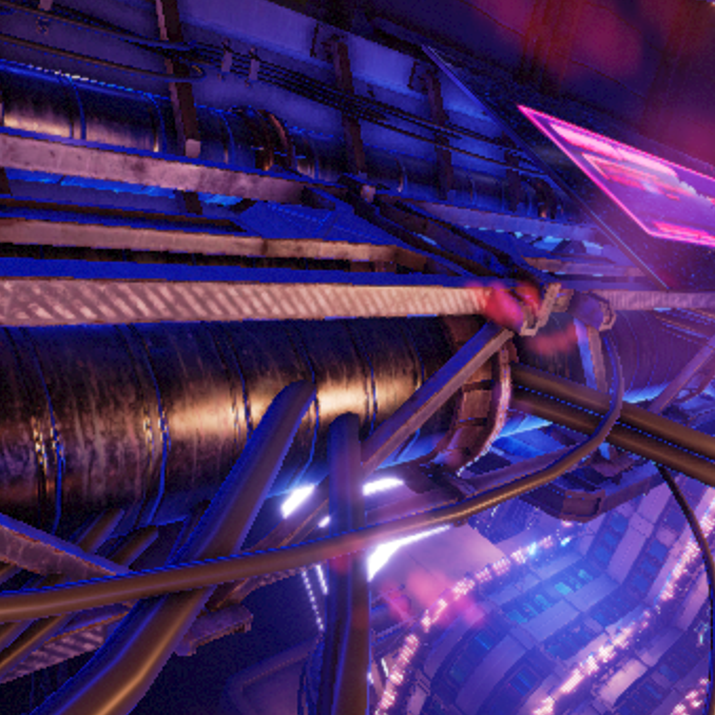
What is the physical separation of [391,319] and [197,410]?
1745 mm

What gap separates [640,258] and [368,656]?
5353mm

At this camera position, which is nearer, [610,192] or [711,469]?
[711,469]

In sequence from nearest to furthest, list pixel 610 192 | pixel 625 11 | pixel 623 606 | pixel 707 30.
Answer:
pixel 610 192
pixel 625 11
pixel 707 30
pixel 623 606

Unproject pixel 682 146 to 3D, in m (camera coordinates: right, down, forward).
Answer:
(7.45, -4.78, 14.93)

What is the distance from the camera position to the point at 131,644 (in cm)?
221

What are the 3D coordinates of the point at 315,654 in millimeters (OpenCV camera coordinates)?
(-1963, 14805, 32843)

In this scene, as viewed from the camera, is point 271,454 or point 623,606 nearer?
point 271,454

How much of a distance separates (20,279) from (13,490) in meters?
1.07

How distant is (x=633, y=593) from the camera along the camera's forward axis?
39204 mm

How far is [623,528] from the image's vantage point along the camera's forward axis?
39.9m

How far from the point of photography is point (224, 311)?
10.9 ft

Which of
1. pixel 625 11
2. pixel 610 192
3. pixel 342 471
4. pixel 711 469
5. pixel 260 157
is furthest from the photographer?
pixel 625 11

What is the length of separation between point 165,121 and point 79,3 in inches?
45.6

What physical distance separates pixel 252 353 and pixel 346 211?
1.91 metres

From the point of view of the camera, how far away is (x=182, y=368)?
3822 mm

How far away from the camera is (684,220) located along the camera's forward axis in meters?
8.99

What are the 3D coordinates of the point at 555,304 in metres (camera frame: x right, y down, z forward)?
(1.58, -0.40, 5.19)

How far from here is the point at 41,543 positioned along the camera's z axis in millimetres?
3043

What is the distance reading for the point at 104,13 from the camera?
22.3 feet

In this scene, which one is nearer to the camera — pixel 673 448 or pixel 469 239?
pixel 673 448

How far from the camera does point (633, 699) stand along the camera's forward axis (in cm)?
3102

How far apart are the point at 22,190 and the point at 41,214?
3.49m
